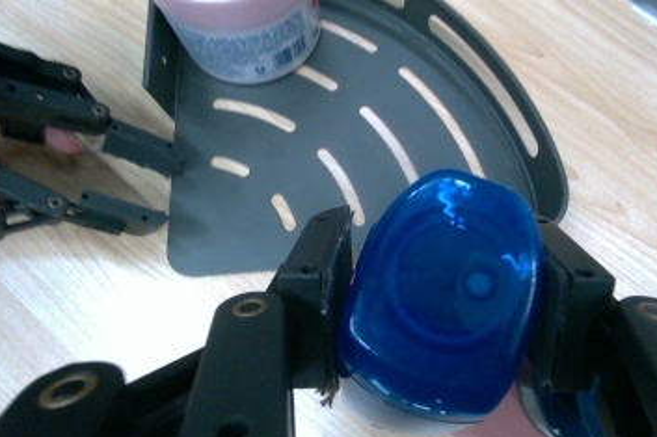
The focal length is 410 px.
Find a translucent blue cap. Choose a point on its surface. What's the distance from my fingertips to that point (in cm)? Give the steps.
Where the fingertips would meet: pixel (418, 246), depth ≈ 11.2 cm
Translucent blue cap: pixel (438, 317), depth ≈ 8.0 cm
Ahead = object depth - fingertip depth = 8.0 - 11.2 = -3.2 cm
Right of the fingertips ≈ 0.1 cm
Down from the fingertips ≈ 1.2 cm
Straight-line distance = sqrt(ahead^2 + right^2 + down^2) = sqrt((-3.2)^2 + 0.1^2 + 1.2^2) = 3.4 cm
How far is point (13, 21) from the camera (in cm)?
27.1
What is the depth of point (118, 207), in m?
0.199
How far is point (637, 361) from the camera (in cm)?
6.0
